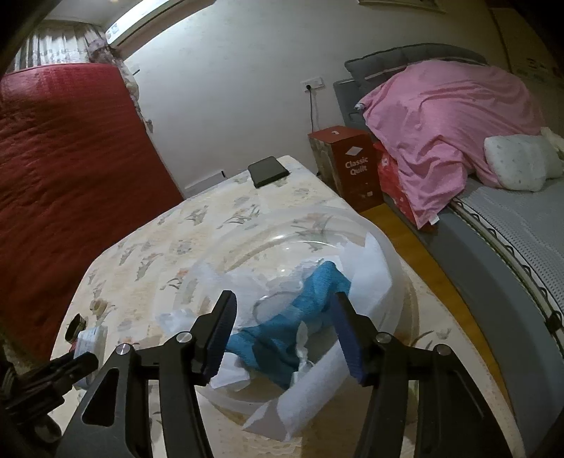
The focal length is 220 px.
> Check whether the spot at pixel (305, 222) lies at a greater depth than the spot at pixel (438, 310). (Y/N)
Y
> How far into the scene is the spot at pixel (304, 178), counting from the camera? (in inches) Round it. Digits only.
16
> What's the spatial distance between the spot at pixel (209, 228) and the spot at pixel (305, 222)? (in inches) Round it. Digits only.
7
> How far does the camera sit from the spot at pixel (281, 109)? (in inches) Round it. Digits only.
58
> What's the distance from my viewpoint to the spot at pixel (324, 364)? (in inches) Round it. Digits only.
4
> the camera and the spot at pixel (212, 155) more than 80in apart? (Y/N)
N
